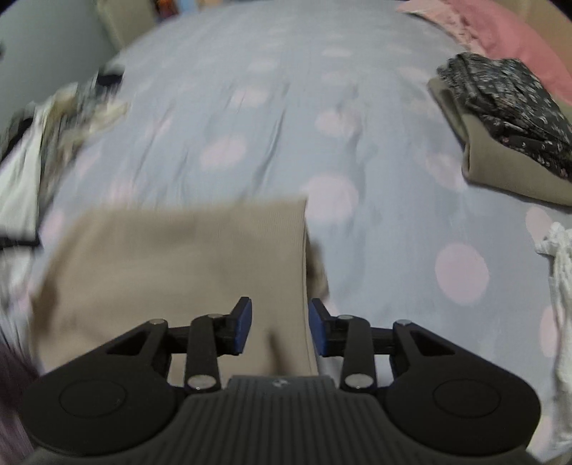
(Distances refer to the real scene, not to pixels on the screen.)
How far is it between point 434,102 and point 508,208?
23.7 cm

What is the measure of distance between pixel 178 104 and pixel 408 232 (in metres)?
0.475

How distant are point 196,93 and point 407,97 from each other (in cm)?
40.7

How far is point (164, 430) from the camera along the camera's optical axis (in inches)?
1.58

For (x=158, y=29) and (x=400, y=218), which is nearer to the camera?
(x=400, y=218)

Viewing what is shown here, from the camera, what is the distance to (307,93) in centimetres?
41.5

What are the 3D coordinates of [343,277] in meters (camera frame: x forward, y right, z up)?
(0.260, 0.061, -0.034)

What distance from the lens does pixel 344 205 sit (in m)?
0.298

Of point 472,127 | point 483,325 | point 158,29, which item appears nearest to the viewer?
point 483,325

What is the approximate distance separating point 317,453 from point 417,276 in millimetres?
248

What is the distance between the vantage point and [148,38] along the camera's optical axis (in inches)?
35.90

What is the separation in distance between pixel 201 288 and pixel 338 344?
6.53 inches

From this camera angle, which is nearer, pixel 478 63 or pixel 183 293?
pixel 183 293

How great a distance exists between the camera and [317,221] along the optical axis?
0.960 feet

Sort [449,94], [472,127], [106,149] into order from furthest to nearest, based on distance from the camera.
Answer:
[106,149] > [449,94] > [472,127]

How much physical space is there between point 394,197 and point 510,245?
0.167 metres

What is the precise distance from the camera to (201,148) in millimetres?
378

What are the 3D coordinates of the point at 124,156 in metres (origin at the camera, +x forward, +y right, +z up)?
(0.408, -0.283, 0.155)

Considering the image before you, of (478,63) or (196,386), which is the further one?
(478,63)

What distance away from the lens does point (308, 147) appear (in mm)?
349

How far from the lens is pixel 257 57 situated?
1.715 ft

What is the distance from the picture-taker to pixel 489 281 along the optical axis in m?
0.228

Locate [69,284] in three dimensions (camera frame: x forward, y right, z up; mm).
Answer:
(264, -272, -53)
